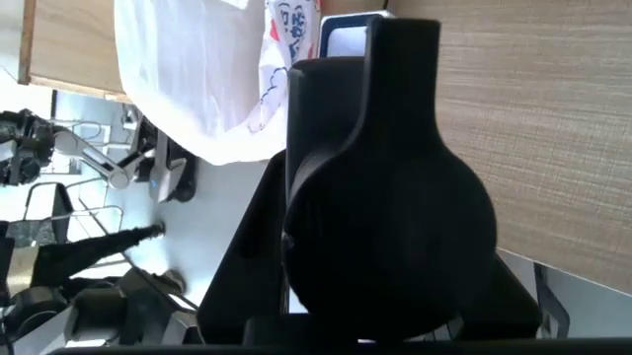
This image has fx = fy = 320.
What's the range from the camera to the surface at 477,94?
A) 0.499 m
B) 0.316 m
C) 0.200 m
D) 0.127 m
B
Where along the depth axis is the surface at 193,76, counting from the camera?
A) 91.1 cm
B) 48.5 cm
B
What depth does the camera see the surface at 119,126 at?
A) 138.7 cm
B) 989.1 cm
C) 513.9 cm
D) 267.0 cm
D
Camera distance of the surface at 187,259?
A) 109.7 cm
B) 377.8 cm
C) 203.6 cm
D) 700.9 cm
C
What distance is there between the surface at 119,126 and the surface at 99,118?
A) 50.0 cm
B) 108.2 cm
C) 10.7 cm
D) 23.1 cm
A
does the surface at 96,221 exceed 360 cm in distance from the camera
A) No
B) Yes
A
